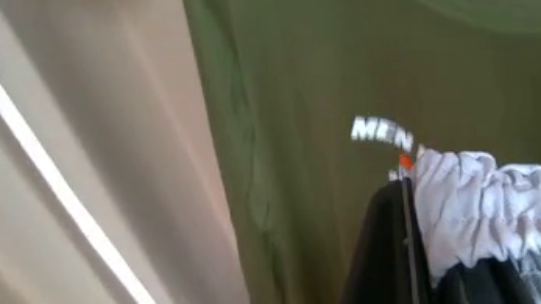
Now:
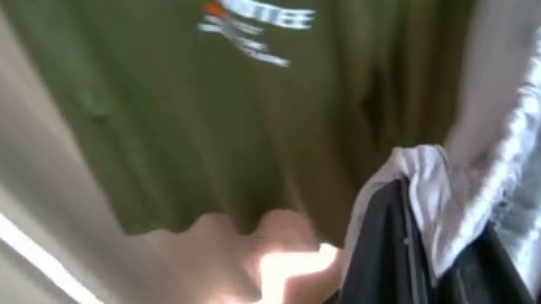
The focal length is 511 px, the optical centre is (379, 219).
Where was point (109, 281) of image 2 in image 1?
out of view
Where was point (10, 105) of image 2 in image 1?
[190, 200]
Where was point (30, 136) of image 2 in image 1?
[198, 231]
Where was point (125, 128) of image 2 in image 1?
[285, 243]
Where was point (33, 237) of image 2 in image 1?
out of view
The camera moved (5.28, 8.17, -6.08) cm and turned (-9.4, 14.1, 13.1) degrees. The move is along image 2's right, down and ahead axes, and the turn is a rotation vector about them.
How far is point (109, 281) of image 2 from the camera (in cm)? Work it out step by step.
Match in image 1: out of view, so can't triangulate
Depth ≈ 76.3 cm
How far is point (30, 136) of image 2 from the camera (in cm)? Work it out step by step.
Match in image 1: (198, 231)
Lens distortion: small
Corrected for the turn = (198, 231) rotated by (9.4, -14.1, -13.1) degrees = (38, 205)
Parallax in y = 205 - 136 = 69 px
Pixels from centre = 205 - 219 = -14 px
Depth = (focal length * move down - pixels from centre * move ahead) / parallax = (511 * 8.17 - (-14) * (-6.08)) / 69 = (4174.87 - 85.12) / 69 = 4089.75 / 69 = 59.3 cm
